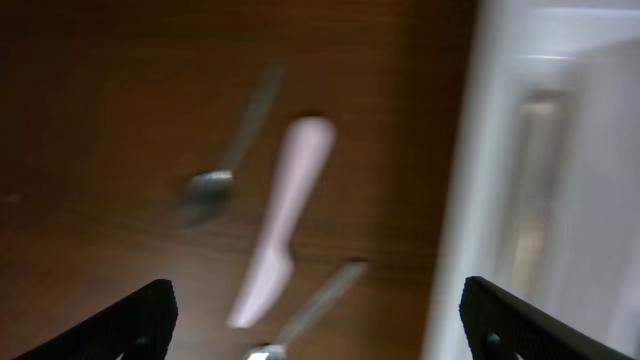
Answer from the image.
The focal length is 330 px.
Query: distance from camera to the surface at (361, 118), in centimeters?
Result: 21.5 cm
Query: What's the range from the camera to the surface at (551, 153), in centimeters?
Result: 19.9 cm
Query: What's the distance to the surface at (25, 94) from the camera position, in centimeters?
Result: 25.3 cm
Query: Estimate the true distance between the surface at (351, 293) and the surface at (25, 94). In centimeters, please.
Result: 29.7 cm
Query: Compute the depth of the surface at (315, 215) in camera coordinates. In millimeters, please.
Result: 233 mm
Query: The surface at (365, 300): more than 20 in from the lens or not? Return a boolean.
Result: false
